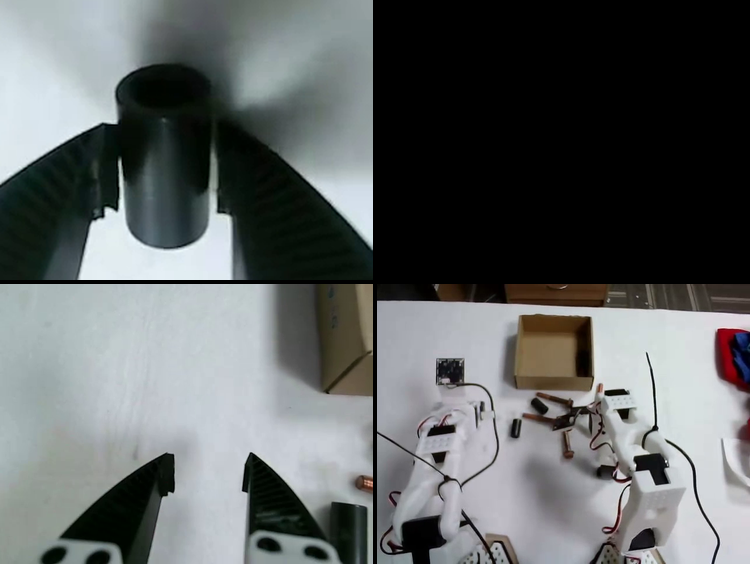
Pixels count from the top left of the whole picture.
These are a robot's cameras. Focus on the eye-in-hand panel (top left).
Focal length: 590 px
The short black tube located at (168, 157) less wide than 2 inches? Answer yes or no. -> yes
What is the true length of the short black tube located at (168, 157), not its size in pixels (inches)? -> 1.7
